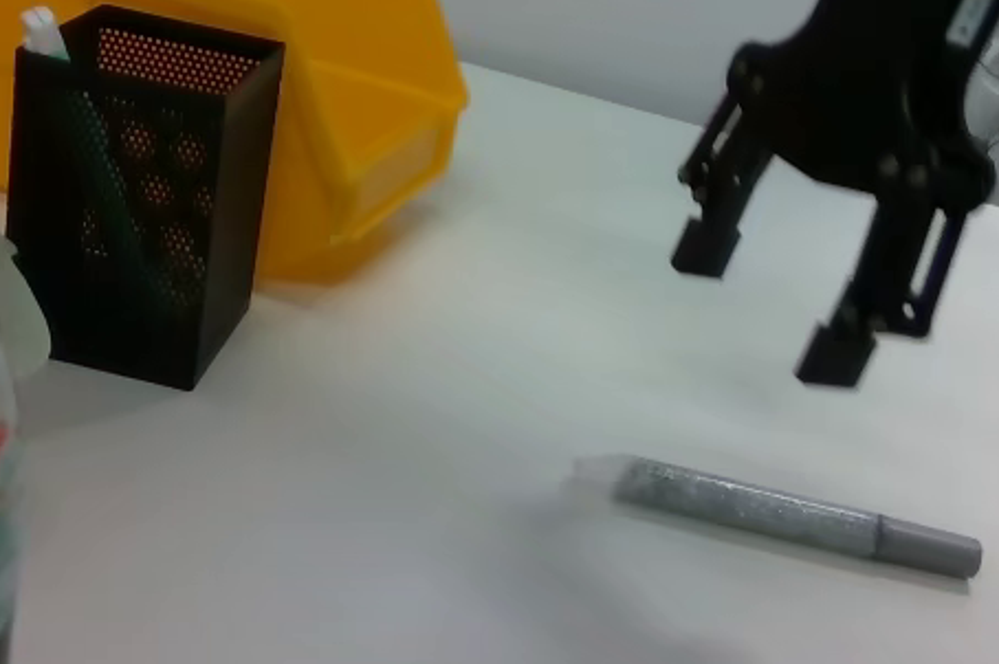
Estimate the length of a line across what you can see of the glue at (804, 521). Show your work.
Physical size ≈ 13.0 cm
Endpoints: (577, 468), (980, 563)
Size in pixels = √((980 - 577)² + (563 - 468)²) = 414 px
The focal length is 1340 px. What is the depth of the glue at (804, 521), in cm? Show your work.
Depth = focal length · physical size / size in pixels = 1340 · 13.0 / 414 = 42.1 cm
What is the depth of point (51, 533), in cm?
38.1
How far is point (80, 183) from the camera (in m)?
0.442
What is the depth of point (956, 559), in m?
0.432
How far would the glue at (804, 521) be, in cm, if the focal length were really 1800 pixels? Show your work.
Depth = focal length · physical size / size in pixels = 1800 · 13.0 / 414 = 56.5 cm
